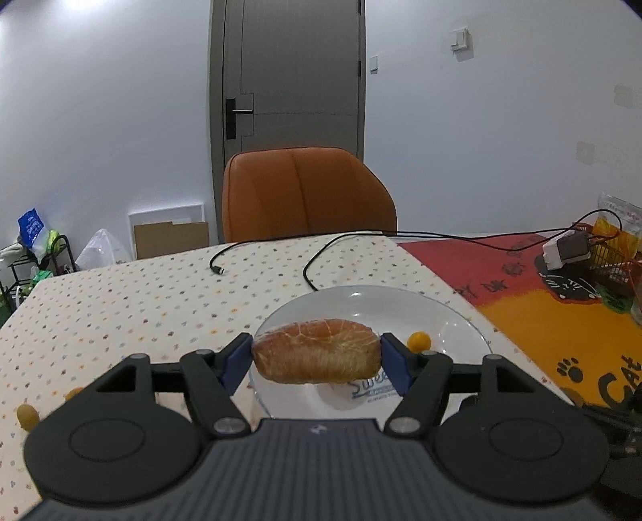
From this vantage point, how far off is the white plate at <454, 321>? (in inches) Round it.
approximately 11 in
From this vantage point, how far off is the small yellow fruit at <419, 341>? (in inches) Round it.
approximately 10 in
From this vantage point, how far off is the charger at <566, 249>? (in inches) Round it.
approximately 16 in
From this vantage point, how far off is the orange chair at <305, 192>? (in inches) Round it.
approximately 28 in
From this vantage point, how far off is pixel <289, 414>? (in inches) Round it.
approximately 8 in
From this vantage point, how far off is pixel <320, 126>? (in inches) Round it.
approximately 62 in
